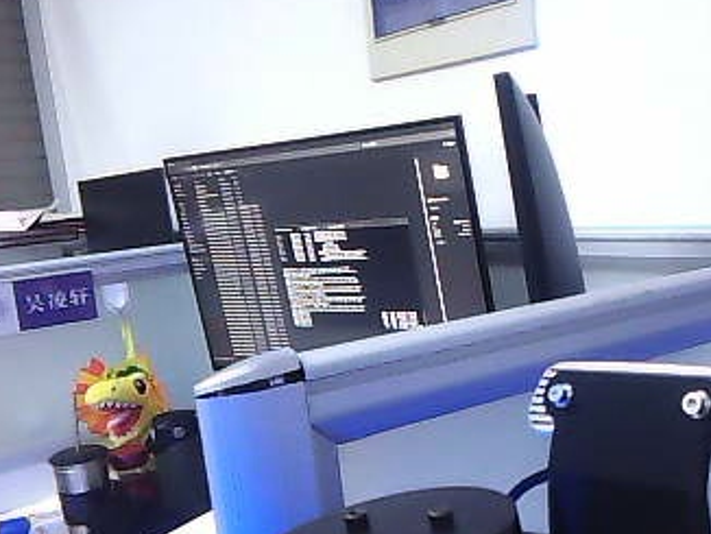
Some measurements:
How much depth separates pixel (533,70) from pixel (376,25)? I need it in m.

Roughly 0.32 m

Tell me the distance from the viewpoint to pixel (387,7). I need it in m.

Roughly 1.59 m

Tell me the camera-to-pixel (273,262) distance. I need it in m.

Roughly 1.52 m

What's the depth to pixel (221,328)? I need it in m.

Roughly 1.65 m

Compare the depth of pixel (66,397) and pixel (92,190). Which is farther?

Pixel (92,190)

